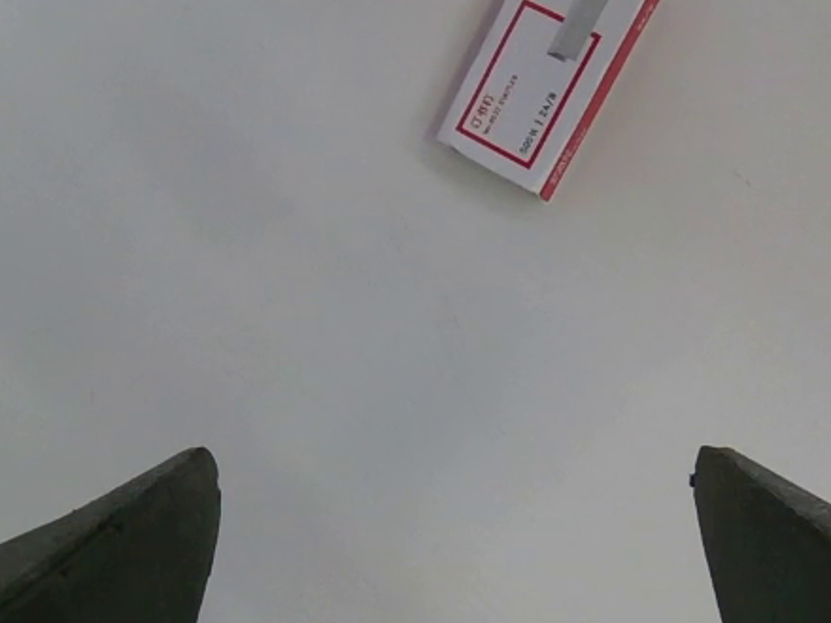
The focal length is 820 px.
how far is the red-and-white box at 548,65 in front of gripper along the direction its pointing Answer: 14.2 centimeters.
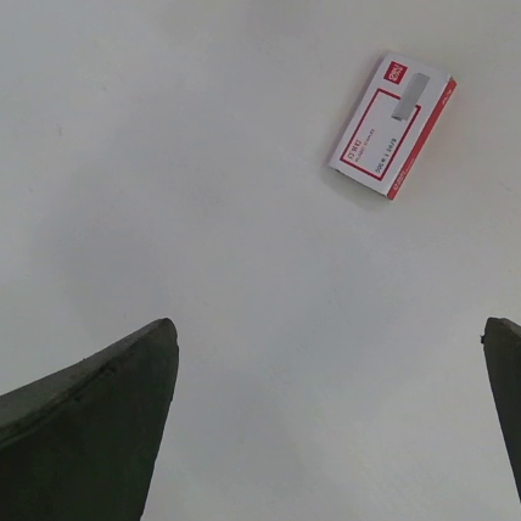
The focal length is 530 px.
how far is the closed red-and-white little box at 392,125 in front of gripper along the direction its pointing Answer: 15.3 centimeters.
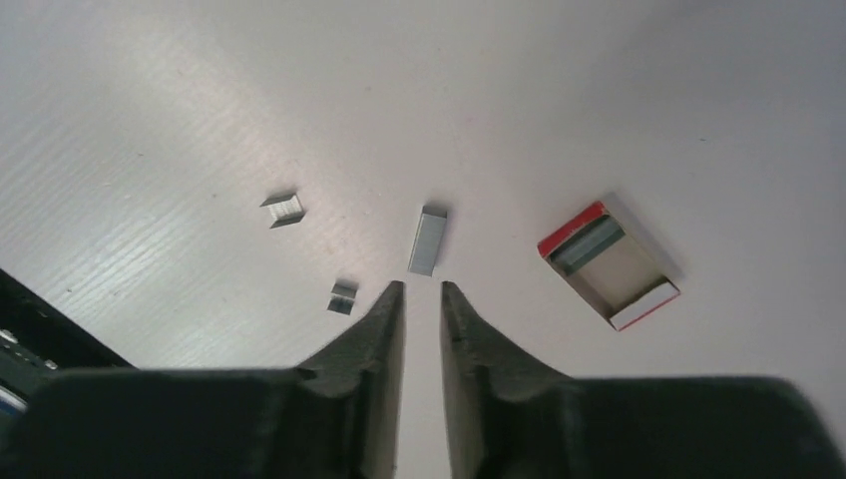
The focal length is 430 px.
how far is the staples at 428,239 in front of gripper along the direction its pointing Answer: 5.5 centimeters.
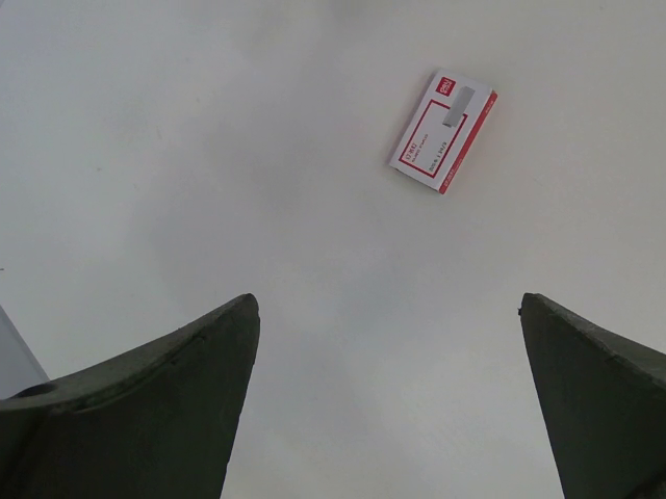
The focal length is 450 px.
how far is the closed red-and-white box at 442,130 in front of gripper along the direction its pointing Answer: 15.5 centimeters.
